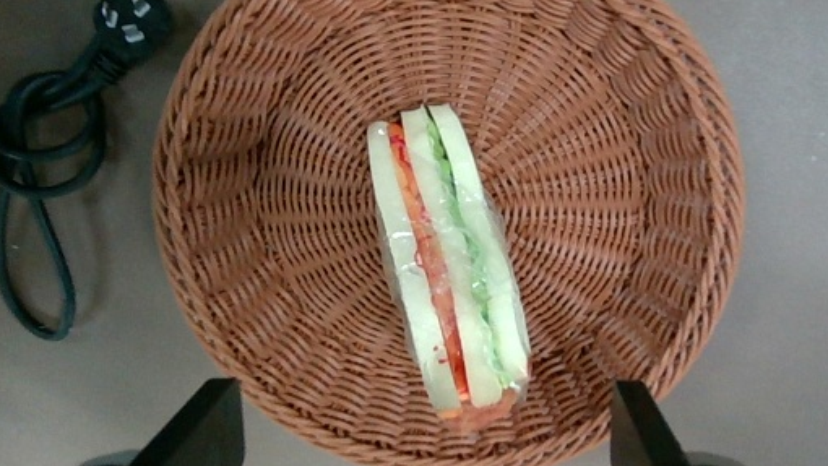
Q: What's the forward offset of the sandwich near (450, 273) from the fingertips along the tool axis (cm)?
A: 11.2 cm
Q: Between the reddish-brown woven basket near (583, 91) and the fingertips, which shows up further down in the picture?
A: the fingertips
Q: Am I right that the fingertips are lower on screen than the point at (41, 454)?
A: no
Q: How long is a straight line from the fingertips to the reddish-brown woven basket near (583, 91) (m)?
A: 0.210 m
